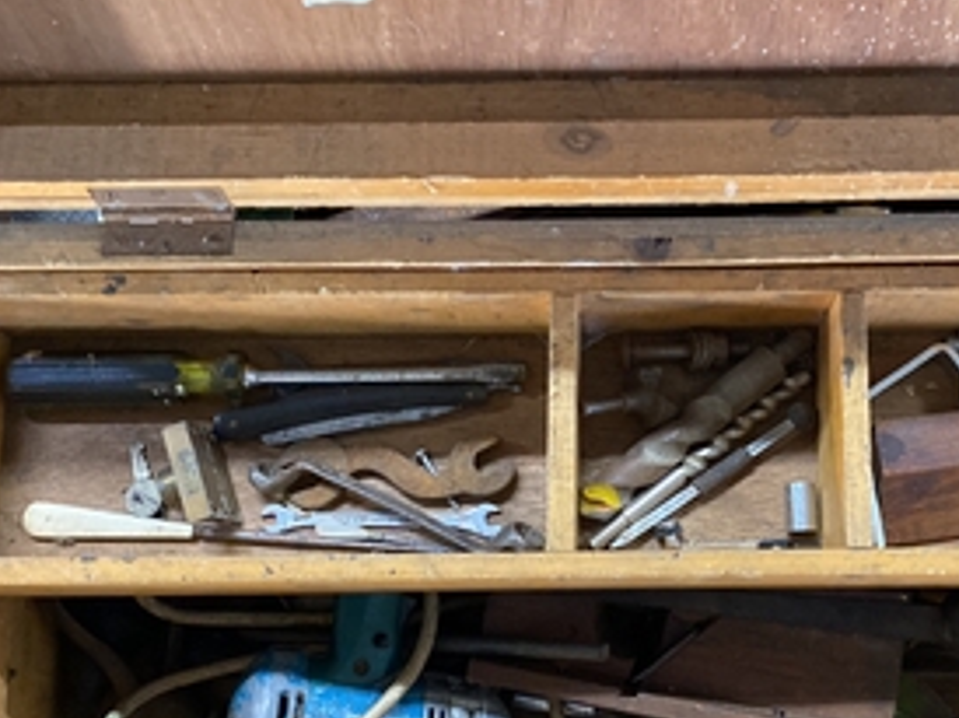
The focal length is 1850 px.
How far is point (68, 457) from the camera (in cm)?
95.9
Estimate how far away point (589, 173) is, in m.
0.836
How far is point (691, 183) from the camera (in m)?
0.839
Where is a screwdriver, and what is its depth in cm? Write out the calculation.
Position in the image: (208, 376)
Endpoints: (5, 376), (523, 376)
Apparent span = 523 - 5 = 518 px
Physical span: about 26.2 cm
Distance = focal length * physical span / apparent span = 1850 * 26.2 / 518 = 93.6 cm
